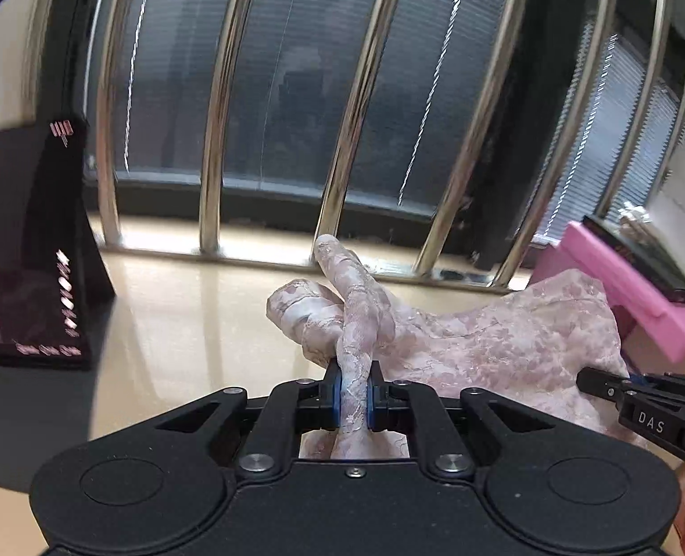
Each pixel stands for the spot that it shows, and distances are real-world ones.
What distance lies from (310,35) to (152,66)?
18.1 cm

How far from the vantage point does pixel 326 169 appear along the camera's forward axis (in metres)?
0.36

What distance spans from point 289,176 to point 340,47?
0.16 m

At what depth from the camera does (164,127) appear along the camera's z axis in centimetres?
32.4

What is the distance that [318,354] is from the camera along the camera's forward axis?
153mm

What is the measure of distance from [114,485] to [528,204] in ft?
1.64

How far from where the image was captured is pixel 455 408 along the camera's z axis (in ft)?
0.29

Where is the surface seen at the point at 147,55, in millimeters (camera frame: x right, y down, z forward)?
(-221, -250, 264)

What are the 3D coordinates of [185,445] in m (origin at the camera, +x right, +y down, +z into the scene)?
(-0.035, 0.036, 0.061)

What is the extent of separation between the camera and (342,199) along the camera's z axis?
0.36 m

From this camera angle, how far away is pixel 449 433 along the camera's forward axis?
0.227ft

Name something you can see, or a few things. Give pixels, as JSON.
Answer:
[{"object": "pale pink lace garment", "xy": [503, 344]}, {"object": "black tablet", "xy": [38, 245]}]

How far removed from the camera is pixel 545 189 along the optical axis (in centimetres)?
38.2

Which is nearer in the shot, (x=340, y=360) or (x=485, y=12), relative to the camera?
(x=340, y=360)

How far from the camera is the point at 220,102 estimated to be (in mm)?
281

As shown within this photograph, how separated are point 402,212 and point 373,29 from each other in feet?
0.77

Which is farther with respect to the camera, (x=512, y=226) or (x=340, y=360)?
(x=512, y=226)

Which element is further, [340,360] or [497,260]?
[497,260]
